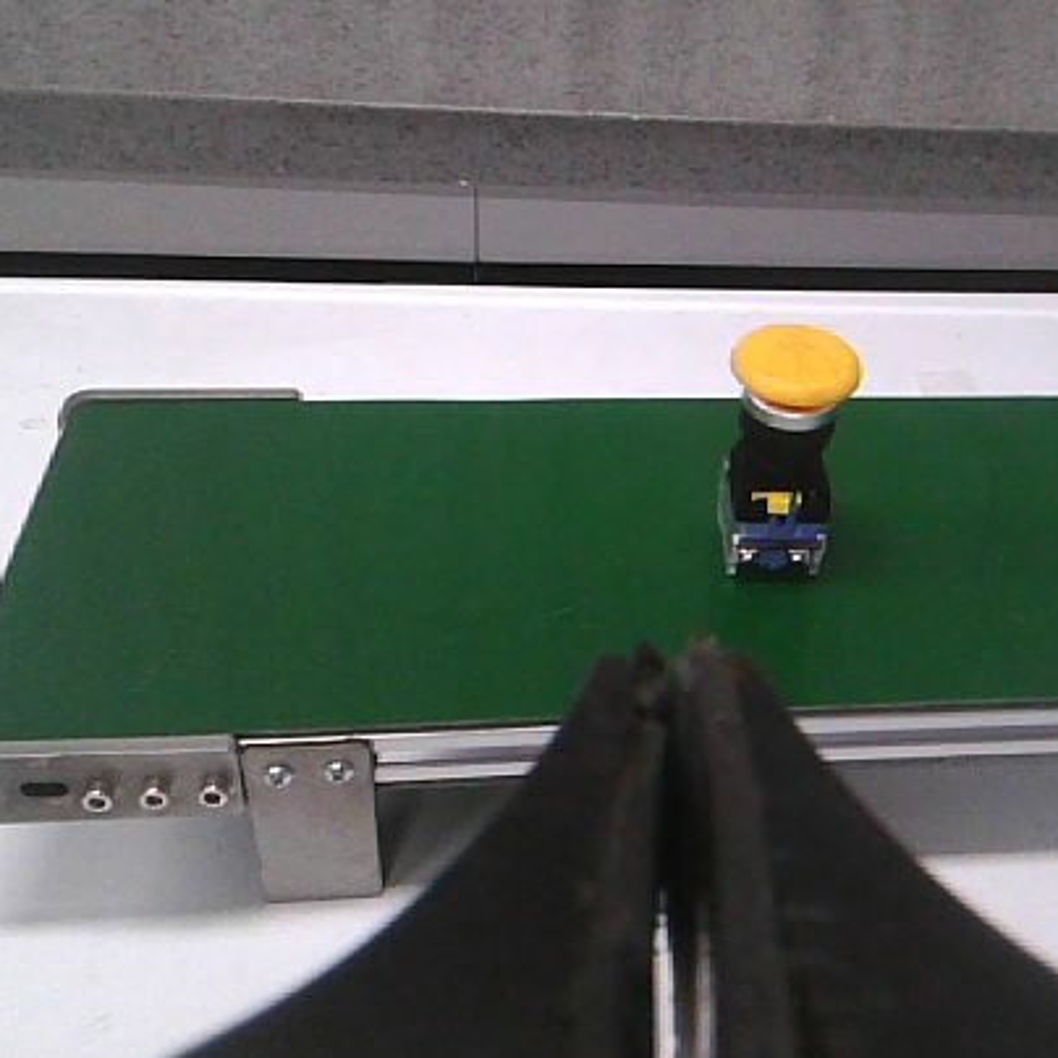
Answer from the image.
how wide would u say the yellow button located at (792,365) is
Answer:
4 centimeters
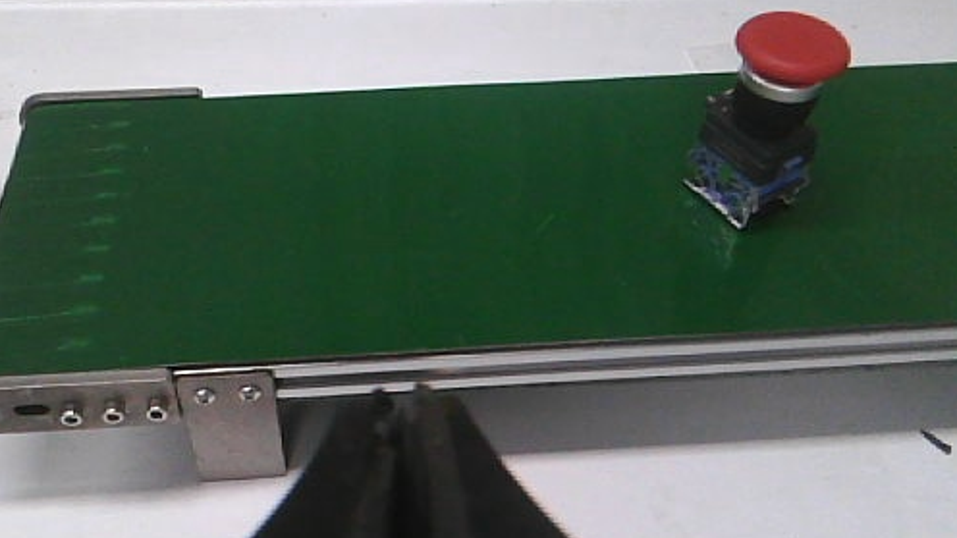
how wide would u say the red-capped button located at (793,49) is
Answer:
4 centimeters
